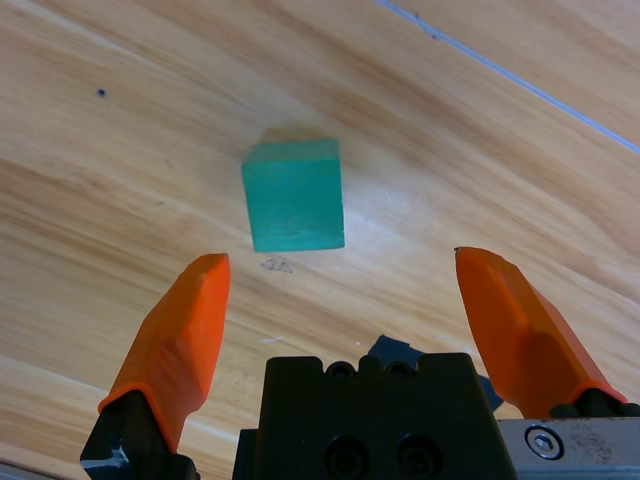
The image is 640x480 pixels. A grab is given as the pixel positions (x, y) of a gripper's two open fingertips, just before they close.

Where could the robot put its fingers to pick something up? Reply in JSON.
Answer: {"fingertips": [[236, 191], [365, 182]]}

